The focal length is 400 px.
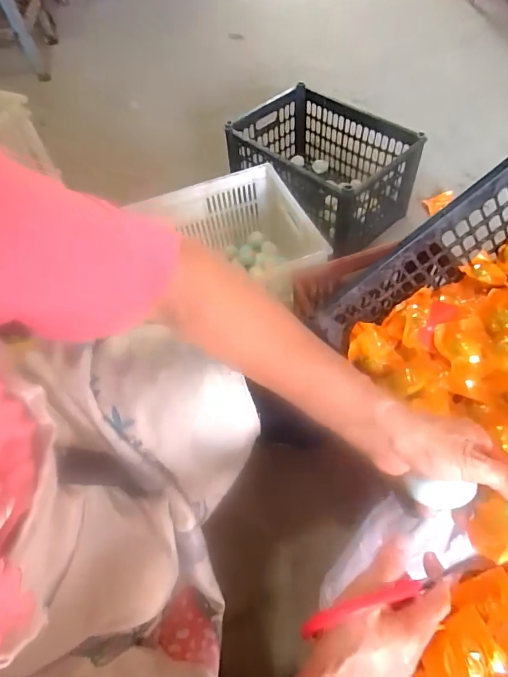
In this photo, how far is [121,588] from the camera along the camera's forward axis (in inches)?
15.13

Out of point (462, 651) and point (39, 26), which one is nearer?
point (462, 651)

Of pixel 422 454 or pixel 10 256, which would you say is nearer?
pixel 10 256

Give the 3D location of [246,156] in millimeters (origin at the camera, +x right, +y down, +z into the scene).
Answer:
(-21, -530, 1127)

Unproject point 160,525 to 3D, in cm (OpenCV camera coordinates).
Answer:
(-9.6, 19.4, 42.6)

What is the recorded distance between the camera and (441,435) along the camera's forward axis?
29.5 cm

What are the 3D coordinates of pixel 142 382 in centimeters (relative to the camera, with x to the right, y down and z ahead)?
(-11.3, 4.3, 41.1)

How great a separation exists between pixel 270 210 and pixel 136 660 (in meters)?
0.82

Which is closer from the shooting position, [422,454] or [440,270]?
[422,454]

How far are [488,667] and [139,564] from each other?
393 millimetres

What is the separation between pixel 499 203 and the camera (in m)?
0.54

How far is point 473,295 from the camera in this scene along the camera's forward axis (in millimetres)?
632

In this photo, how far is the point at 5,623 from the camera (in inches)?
8.26

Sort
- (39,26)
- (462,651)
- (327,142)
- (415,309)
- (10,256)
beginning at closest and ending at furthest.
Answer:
1. (10,256)
2. (462,651)
3. (415,309)
4. (327,142)
5. (39,26)

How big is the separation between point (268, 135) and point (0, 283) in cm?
117.1

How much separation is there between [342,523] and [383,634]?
0.46 metres

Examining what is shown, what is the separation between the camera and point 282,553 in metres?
0.73

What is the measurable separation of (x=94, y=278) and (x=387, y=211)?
99.2 cm

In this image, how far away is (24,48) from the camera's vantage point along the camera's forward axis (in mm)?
1770

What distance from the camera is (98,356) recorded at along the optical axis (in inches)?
17.12

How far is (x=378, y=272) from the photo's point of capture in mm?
569

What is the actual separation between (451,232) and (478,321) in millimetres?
142

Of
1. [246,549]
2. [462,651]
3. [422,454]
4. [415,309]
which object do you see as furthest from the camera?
[246,549]
